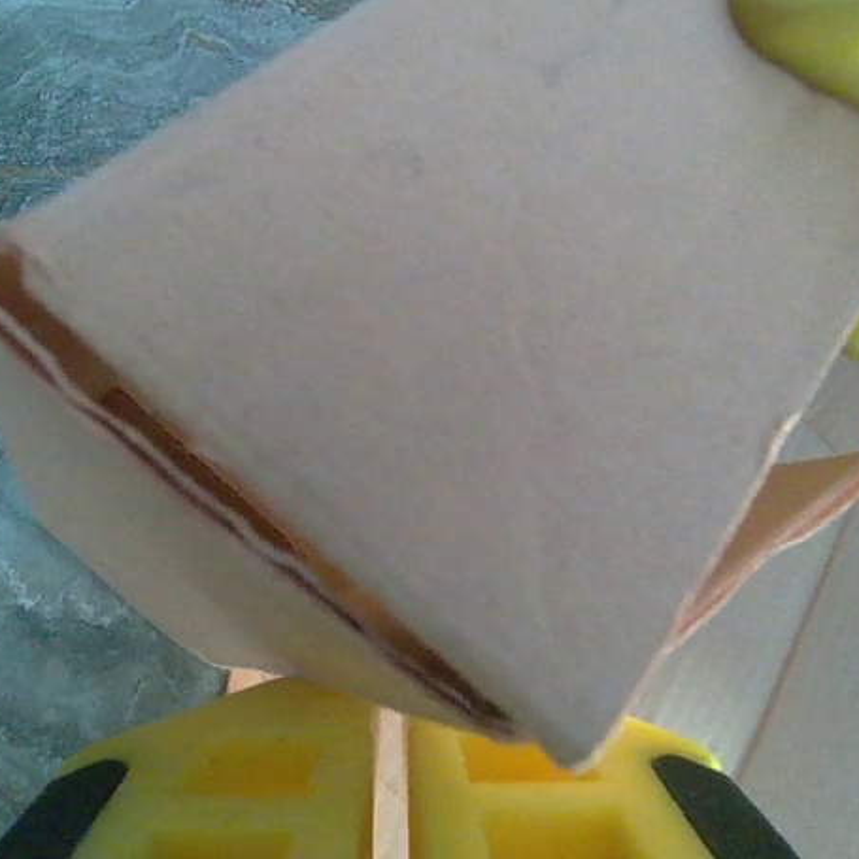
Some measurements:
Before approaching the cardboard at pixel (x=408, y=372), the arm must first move 0.1 centimetres right and 5.4 centimetres up.
